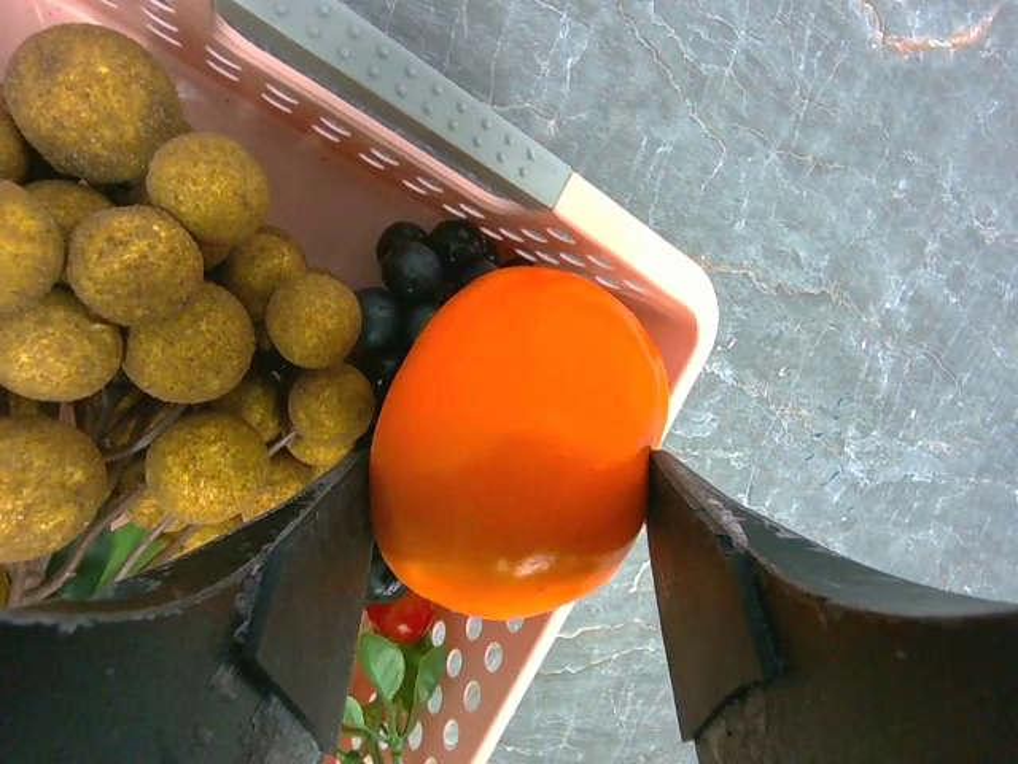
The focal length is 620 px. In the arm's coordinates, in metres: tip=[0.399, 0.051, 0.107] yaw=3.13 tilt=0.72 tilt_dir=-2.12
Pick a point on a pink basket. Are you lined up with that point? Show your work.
Pink basket: pixel (629, 239)
Spot straight below the gripper: (508, 461)
Gap right in the image ≈ 0.036 m
Gap up in the image ≈ 0.050 m
Image right, in the arm's axes = (cos(yaw), sin(yaw)) = (cos(3.13), sin(3.13)) = (-1.000, 0.012)
Image up, in the arm's axes = (-sin(yaw), cos(yaw)) = (-0.012, -1.000)
Move = gap right · image right + gap up · image up = 0.036 · (-1.000, 0.012) + 0.050 · (-0.012, -1.000) = (-0.037, -0.050) m
New position = tip + move = (0.399, 0.051) + (-0.037, -0.050) = (0.362, 0.001) m
Distance to move = √((-0.037)² + (-0.050)²) = 0.062 m
Lined up (within 0.02 m)? 0.062 ≥ 0.02, so no
